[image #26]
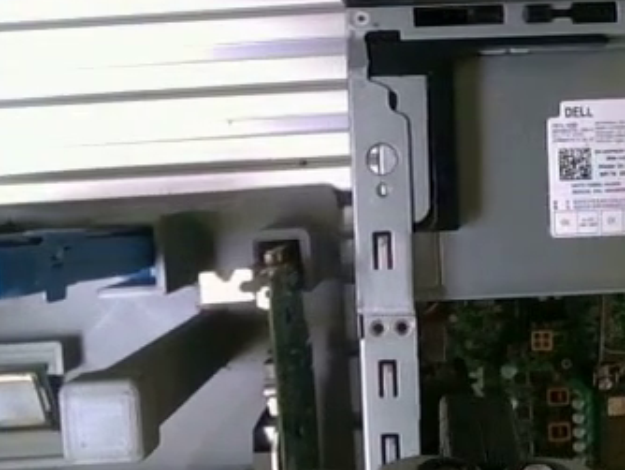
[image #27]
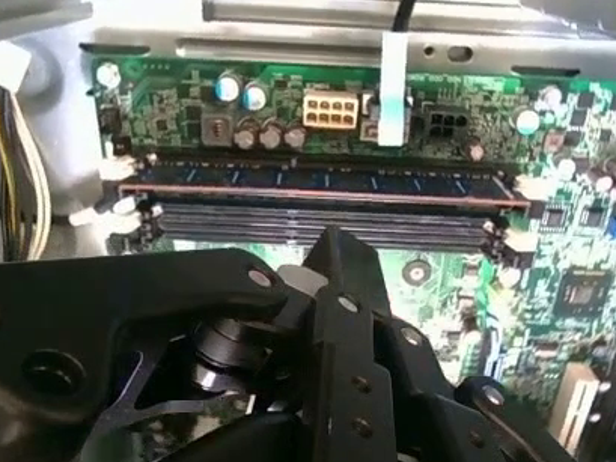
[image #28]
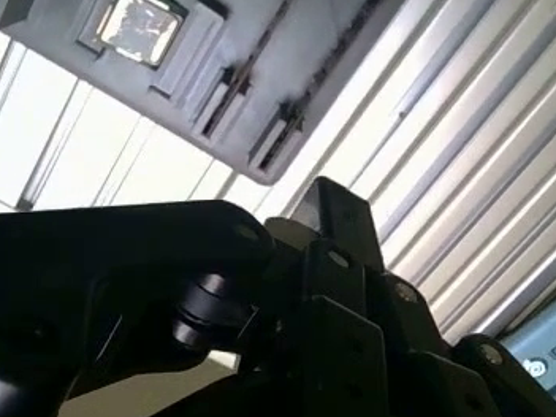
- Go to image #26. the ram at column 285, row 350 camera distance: 32.6 centimeters
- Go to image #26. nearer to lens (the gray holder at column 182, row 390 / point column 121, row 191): the gray holder at column 182, row 390
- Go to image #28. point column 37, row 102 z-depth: 36.7 centimeters
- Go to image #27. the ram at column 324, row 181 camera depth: 20.7 centimeters
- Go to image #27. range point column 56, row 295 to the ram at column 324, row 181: 13.4 centimeters
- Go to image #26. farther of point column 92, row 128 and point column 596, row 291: point column 92, row 128
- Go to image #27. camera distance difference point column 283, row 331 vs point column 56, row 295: 2.7 centimeters
